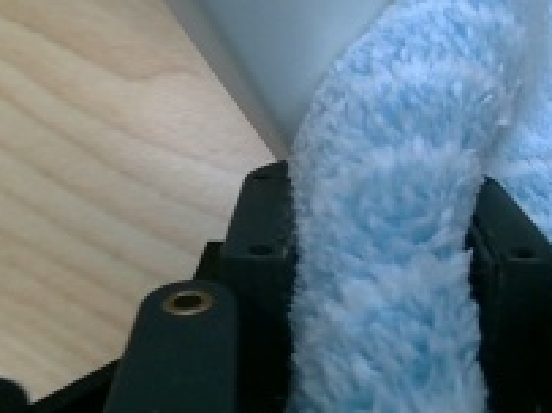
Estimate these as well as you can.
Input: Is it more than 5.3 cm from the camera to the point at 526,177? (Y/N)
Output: Y
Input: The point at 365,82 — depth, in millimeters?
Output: The depth is 89 mm.
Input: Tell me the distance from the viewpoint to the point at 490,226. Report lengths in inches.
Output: Around 3.2 in.
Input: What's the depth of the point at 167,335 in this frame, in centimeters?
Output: 6.7 cm from the camera.
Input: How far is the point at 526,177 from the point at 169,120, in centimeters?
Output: 9.0 cm or so.
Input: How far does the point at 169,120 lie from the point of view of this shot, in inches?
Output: 6.2 in, roughly.
